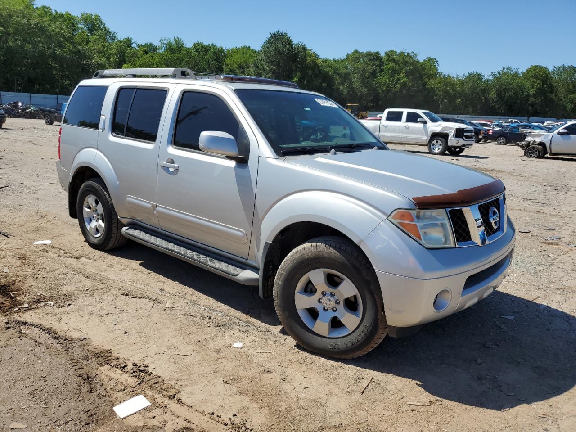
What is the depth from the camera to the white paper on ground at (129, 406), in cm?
283.4
